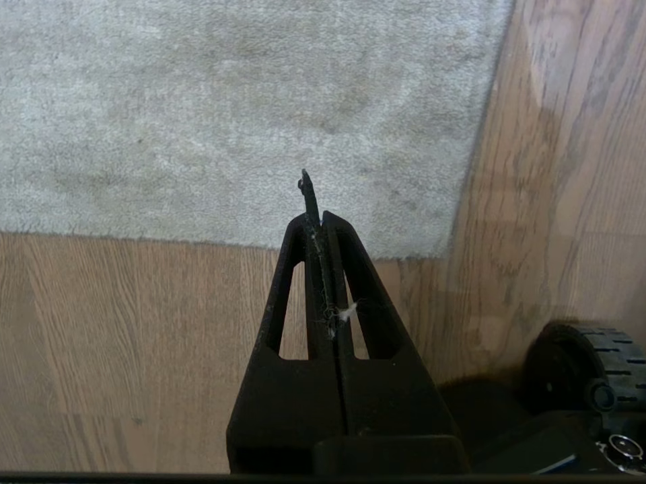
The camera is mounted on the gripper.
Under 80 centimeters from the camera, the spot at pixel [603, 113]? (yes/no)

Yes

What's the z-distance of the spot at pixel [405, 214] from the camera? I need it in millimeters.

~472 millimeters

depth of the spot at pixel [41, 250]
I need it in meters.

~0.481 meters

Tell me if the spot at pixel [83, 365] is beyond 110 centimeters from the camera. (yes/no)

No

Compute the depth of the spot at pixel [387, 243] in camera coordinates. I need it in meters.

~0.483 meters

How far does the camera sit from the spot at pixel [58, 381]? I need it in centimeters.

~56.5 centimeters

